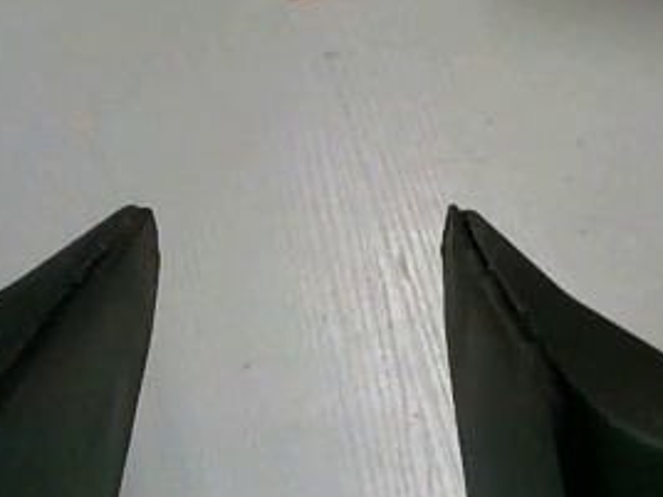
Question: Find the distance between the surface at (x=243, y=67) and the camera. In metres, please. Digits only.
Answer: 0.436

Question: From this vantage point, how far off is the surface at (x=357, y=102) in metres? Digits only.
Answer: 0.437

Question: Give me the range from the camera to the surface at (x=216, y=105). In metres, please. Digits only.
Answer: 0.431

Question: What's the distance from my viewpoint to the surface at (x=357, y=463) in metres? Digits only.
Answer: 0.405

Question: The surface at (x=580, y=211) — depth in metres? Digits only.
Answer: 0.435

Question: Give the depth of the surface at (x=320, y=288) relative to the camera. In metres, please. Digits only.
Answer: 0.418

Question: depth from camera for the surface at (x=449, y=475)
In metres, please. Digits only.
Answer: 0.407

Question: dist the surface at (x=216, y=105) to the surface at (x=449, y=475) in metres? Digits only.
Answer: 0.186

